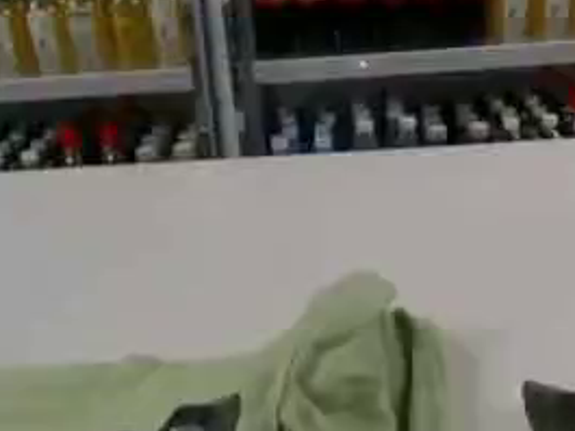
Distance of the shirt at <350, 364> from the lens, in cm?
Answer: approximately 32.4 centimeters
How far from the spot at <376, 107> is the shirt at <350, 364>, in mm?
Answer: approximately 1237 millimeters
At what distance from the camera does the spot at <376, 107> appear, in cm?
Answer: approximately 151.5 centimeters
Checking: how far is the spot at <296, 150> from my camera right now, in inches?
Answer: approximately 55.5 inches
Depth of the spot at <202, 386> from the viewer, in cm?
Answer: approximately 34.6 centimeters
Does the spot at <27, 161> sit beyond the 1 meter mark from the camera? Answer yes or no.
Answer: yes
